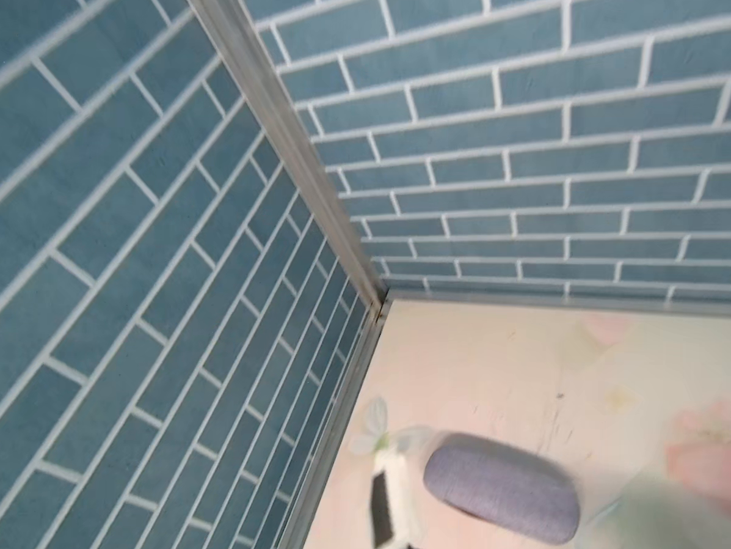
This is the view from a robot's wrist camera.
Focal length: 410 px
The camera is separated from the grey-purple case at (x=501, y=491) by 16 inches.
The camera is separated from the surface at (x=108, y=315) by 14 inches.
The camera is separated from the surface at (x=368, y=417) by 22 inches.
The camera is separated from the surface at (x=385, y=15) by 16 inches.
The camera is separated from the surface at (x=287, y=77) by 19 inches.
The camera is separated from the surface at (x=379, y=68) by 17 inches.
